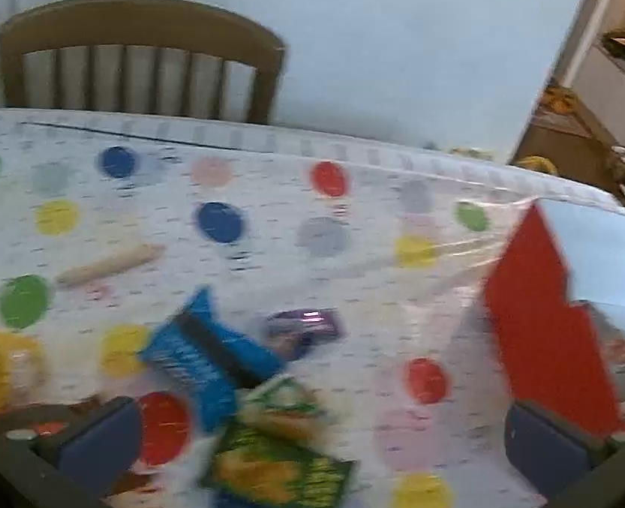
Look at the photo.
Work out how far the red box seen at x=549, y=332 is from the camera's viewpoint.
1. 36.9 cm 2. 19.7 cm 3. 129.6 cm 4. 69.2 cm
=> 1. 36.9 cm
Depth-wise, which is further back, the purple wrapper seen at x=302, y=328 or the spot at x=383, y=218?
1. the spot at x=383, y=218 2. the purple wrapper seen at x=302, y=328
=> 1. the spot at x=383, y=218
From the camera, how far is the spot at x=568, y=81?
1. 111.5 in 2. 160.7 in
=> 1. 111.5 in
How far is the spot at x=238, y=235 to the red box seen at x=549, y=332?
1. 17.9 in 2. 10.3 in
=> 2. 10.3 in
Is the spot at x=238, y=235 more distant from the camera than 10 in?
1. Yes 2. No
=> 1. Yes
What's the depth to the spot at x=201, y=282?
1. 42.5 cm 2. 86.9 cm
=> 1. 42.5 cm
